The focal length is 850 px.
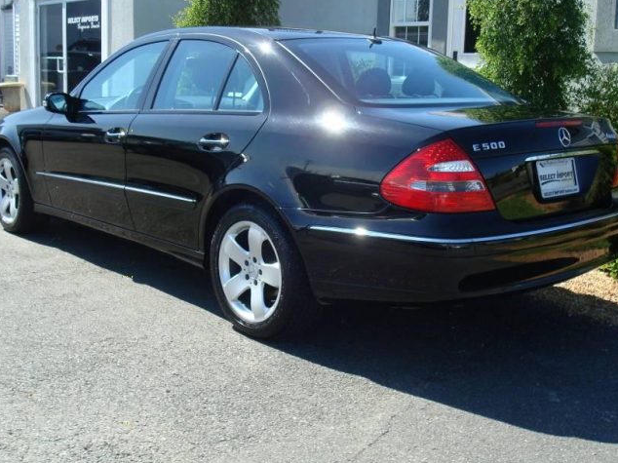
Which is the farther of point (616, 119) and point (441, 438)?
point (616, 119)

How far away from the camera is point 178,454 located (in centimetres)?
336

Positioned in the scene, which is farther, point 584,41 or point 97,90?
point 584,41

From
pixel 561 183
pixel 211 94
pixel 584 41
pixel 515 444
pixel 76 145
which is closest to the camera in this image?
pixel 515 444

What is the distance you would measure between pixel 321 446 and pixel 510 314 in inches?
82.5

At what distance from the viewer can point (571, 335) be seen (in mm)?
4791

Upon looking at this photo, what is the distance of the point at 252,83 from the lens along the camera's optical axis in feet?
15.7

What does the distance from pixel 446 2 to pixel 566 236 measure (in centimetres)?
817

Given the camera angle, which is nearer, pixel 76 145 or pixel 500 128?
pixel 500 128

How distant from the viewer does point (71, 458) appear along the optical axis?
3314 mm

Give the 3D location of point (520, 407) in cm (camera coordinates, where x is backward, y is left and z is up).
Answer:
(-383, -95, -79)

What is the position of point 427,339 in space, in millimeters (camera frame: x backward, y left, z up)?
(-4736, -656, -600)

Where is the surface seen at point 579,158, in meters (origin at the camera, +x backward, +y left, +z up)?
(-4.29, -1.36, 0.37)

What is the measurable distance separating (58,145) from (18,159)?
76cm

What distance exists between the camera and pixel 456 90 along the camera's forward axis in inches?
194

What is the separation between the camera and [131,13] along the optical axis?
14.1 metres

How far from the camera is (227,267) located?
4752 millimetres

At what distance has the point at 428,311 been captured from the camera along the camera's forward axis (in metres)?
5.20

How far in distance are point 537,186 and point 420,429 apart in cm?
130

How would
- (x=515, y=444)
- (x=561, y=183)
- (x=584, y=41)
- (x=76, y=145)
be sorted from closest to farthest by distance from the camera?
1. (x=515, y=444)
2. (x=561, y=183)
3. (x=76, y=145)
4. (x=584, y=41)

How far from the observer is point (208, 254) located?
491 centimetres

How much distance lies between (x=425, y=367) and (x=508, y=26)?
14.5ft

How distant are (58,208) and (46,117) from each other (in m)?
0.70
